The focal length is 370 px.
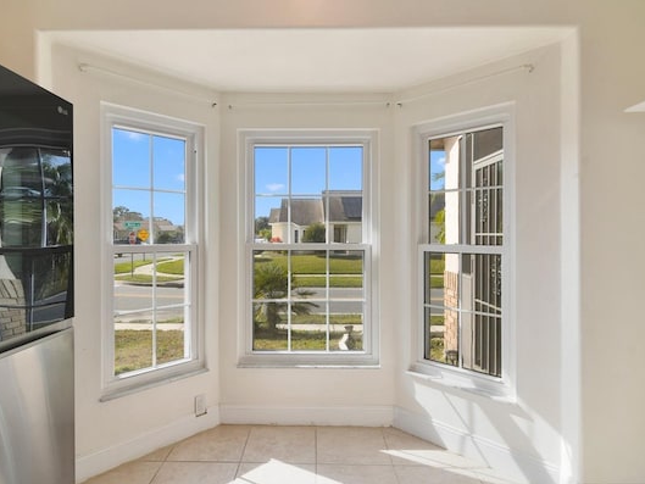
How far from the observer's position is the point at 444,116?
244 centimetres

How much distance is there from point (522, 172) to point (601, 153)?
37 centimetres

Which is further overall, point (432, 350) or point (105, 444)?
point (432, 350)

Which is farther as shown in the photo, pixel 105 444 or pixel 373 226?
pixel 373 226

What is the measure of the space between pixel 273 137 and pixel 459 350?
6.49 ft

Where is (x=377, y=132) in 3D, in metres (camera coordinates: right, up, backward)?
(0.40, 0.80, -2.69)

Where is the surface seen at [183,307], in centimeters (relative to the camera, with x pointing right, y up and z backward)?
(-97, -46, -253)

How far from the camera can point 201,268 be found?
2.56 m

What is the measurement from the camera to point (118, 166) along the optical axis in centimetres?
224

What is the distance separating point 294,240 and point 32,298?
1.74 meters

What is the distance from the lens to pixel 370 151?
8.92 feet

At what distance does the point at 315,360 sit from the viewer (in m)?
2.73

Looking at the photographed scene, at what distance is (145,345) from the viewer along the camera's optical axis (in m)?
2.35

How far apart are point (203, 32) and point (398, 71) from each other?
1.19 m

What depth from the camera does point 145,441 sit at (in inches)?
88.8

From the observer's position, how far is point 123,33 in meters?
1.84

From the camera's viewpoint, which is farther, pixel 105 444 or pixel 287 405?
pixel 287 405

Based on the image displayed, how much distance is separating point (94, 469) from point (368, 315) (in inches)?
76.3

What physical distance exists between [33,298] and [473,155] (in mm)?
2461

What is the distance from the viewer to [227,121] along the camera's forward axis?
261 centimetres

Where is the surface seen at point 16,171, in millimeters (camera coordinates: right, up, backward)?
(-1006, 232, -1153)
